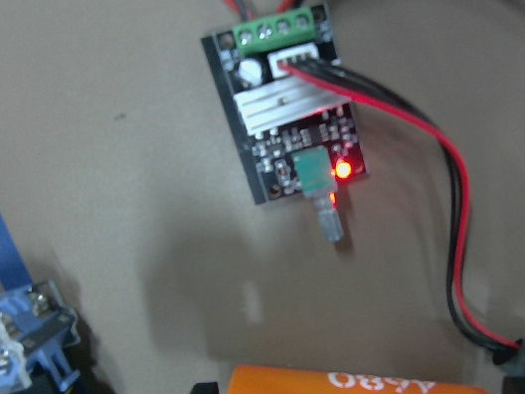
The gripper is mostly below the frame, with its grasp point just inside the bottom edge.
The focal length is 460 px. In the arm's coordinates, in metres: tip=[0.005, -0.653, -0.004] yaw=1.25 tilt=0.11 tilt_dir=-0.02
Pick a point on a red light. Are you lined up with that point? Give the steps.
Red light: at (343, 167)
Spot straight below the gripper: (356, 387)
Gap right in the picture ≈ -0.004 m
Gap up in the picture ≈ 0.078 m
Picture right, in the arm's axes = (cos(yaw), sin(yaw)) = (cos(1.25), sin(1.25)) = (0.315, 0.949)
Picture up, in the arm's axes = (-sin(yaw), cos(yaw)) = (-0.949, 0.315)
Move = gap right · picture right + gap up · picture up = -0.004 · (0.315, 0.949) + 0.078 · (-0.949, 0.315) = (-0.075, 0.021) m
New position = tip + move = (0.005, -0.653) + (-0.075, 0.021) = (-0.070, -0.632) m
Distance to move = √((-0.075)² + 0.021²) = 0.078 m
Lined up (within 0.02 m)? 0.078 ≥ 0.02, so no
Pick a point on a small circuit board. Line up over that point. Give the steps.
Small circuit board: at (281, 117)
Spot straight below the gripper: (356, 387)
Gap right in the picture ≈ -0.021 m
Gap up in the picture ≈ 0.093 m
Picture right, in the arm's axes = (cos(yaw), sin(yaw)) = (cos(1.25), sin(1.25)) = (0.315, 0.949)
Picture up, in the arm's axes = (-sin(yaw), cos(yaw)) = (-0.949, 0.315)
Move = gap right · picture right + gap up · picture up = -0.021 · (0.315, 0.949) + 0.093 · (-0.949, 0.315) = (-0.095, 0.009) m
New position = tip + move = (0.005, -0.653) + (-0.095, 0.009) = (-0.090, -0.644) m
Distance to move = √((-0.095)² + 0.009²) = 0.095 m
Lined up to begin with (within 0.02 m)? 0.095 ≥ 0.02, so no
